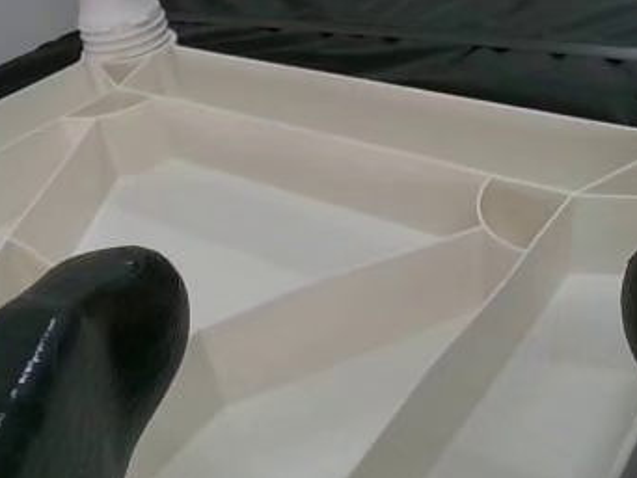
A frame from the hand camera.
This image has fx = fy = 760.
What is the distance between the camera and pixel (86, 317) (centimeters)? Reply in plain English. The depth of pixel (86, 317) is 7.9 cm.
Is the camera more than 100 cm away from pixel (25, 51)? no
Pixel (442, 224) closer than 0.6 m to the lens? yes
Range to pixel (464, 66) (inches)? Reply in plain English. Looking through the camera, pixel (464, 66) is about 18.8 in away.
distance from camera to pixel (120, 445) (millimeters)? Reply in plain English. The distance between the lens and pixel (120, 445) is 88 mm.
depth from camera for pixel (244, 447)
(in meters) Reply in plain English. Measured from the camera, pixel (244, 447) is 0.219 m away.
